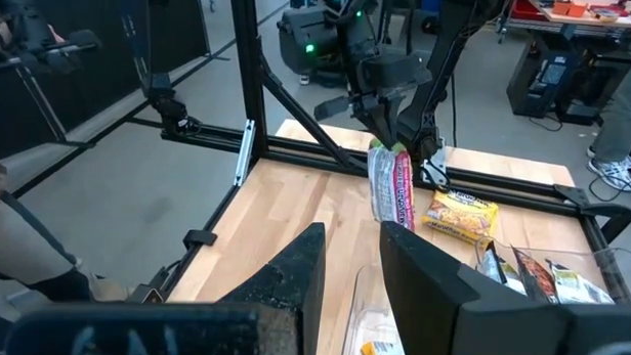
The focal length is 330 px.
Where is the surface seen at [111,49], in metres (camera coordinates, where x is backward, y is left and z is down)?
(-2.426, 1.504, -0.942)

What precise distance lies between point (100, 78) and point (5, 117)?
672mm

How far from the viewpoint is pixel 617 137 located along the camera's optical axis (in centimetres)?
205.2

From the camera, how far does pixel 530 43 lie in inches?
106.92

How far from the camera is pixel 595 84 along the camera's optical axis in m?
2.40

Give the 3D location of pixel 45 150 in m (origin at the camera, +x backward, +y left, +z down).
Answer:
(-2.020, 1.654, -0.163)

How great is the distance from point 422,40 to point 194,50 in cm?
214.5

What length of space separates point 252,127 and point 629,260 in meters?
0.78

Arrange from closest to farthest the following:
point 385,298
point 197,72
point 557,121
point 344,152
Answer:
1. point 385,298
2. point 344,152
3. point 557,121
4. point 197,72

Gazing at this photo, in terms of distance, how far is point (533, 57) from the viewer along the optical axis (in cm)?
256.1

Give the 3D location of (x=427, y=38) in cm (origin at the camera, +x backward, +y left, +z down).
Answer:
(-284.5, -97.3, -120.7)

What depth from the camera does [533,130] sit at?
2.48m

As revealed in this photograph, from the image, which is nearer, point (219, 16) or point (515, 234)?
point (515, 234)

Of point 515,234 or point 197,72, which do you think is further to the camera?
point 197,72

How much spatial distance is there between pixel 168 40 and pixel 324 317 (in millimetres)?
3063

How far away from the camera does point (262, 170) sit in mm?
789

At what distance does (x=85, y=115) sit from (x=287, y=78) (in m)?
1.61

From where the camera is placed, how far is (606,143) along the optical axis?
6.926 feet

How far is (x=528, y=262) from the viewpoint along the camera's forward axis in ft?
1.61

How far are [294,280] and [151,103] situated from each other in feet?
2.79

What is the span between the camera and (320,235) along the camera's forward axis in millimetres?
92

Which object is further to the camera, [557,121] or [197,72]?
[197,72]

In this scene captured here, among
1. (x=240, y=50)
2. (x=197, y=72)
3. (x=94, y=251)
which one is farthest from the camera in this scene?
(x=197, y=72)
